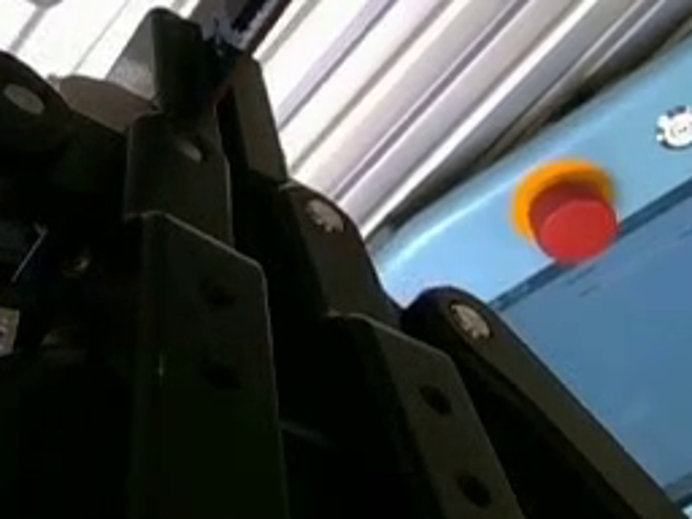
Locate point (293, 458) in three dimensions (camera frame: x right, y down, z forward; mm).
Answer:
(-5, 16, 91)

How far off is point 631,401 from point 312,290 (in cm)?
40.1

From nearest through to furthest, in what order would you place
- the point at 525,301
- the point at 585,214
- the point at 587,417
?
the point at 587,417 → the point at 585,214 → the point at 525,301

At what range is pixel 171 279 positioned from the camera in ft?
0.29

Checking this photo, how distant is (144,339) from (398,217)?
364 millimetres

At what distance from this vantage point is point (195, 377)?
81 millimetres

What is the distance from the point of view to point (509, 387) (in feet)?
0.37

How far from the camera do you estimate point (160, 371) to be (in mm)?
79

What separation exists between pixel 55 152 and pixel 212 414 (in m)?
0.04

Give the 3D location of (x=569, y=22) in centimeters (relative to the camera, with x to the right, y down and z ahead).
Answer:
(8.1, -8.7, 40.6)

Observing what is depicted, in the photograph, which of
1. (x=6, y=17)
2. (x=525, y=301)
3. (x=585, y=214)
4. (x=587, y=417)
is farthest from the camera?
(x=525, y=301)

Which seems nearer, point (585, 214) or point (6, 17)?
point (6, 17)

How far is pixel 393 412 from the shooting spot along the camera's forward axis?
0.09 metres

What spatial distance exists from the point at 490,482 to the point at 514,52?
337 millimetres

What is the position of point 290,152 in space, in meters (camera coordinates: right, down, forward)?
(-0.022, -0.042, 0.419)

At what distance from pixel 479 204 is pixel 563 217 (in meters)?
0.03

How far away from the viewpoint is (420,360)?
10.0 centimetres

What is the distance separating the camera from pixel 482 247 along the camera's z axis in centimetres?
42.3

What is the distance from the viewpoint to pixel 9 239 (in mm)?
102

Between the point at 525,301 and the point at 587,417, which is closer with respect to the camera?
the point at 587,417

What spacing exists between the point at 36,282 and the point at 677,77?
12.82 inches

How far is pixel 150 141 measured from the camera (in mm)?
115
